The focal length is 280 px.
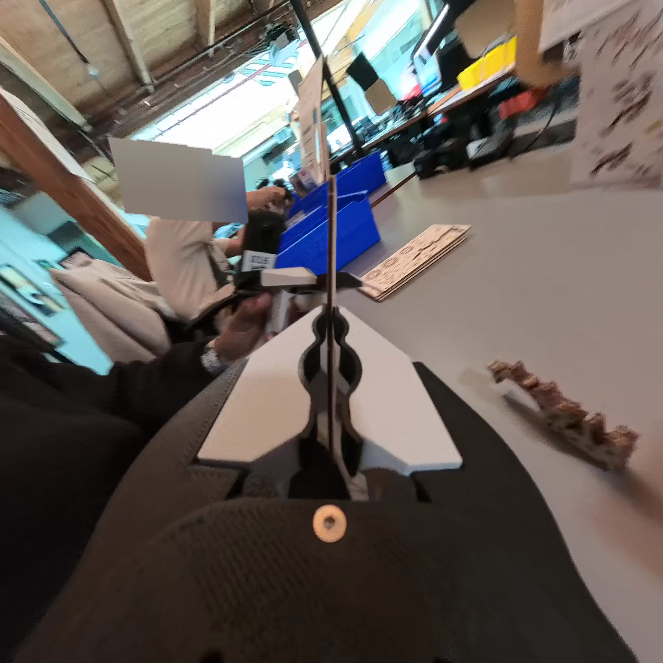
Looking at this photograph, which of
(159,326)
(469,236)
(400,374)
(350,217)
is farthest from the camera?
(159,326)

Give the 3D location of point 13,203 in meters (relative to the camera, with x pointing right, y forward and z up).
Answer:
(-5.192, 4.544, 2.084)

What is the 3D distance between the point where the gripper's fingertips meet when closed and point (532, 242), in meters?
0.317

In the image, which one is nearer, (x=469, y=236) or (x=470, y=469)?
(x=470, y=469)

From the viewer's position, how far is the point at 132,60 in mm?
4207

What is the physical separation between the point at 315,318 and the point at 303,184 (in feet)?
3.952

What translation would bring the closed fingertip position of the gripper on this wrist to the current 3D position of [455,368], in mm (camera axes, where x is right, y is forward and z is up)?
(114, 104, -49)

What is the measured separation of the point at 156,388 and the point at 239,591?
0.399 m

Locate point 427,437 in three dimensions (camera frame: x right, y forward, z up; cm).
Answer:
(2.4, 6.9, -2.6)

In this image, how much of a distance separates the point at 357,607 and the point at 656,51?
0.483 m

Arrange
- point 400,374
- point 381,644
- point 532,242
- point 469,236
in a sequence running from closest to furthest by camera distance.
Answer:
1. point 381,644
2. point 400,374
3. point 532,242
4. point 469,236

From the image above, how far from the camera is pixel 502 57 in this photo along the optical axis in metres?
1.656

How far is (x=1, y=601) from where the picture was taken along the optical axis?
132 mm

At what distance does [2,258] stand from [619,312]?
224.17 inches

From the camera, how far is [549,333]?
0.235 metres

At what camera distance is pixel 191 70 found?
4911 mm

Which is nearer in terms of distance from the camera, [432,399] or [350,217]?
[432,399]

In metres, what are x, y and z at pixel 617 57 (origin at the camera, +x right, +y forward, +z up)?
(0.293, 0.285, 0.281)

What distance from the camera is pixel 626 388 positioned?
0.177m

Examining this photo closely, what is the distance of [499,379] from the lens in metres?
0.209

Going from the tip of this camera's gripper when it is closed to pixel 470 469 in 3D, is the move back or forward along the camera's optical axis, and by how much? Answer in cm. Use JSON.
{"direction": "back", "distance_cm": 9.0}

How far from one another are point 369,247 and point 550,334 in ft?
1.425

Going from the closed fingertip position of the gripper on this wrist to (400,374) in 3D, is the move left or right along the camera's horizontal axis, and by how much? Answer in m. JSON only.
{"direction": "right", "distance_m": 0.022}

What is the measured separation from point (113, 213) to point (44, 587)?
193.4cm

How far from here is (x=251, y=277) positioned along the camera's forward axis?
0.263 m

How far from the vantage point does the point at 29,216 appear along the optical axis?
4.673 metres

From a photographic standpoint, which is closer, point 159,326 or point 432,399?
point 432,399
